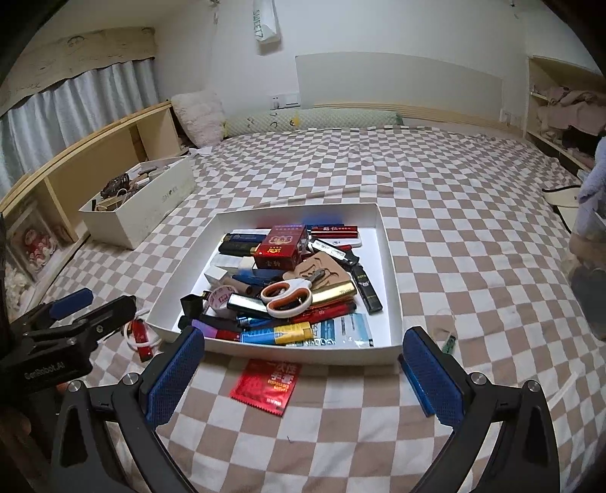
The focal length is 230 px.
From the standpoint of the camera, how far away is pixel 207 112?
948 mm

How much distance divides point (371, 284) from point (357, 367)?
0.12 metres

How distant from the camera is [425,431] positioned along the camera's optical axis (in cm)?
14.8

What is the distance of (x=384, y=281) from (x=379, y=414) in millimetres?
182

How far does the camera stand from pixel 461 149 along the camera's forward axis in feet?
2.29

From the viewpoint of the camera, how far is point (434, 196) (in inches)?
18.69

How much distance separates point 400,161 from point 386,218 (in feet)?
1.05

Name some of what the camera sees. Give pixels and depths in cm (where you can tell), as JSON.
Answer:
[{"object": "cord", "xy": [449, 343]}, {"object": "red packet", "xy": [266, 384], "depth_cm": 21.6}, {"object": "shallow white tray", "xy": [390, 265], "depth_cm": 28.3}, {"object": "red lighter", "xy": [140, 339], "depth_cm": 26.5}]

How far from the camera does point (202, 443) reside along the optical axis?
161mm

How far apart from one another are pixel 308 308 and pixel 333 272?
0.07 m

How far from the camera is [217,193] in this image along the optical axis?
624 millimetres

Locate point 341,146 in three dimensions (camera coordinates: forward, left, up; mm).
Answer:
(777, -137, 356)

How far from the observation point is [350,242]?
0.38m

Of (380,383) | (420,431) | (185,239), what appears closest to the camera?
(420,431)

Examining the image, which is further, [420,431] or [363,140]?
[363,140]

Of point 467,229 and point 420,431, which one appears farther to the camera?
point 467,229

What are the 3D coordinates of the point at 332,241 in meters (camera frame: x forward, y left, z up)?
(0.387, -0.049, 0.009)

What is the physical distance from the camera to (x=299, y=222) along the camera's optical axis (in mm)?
433
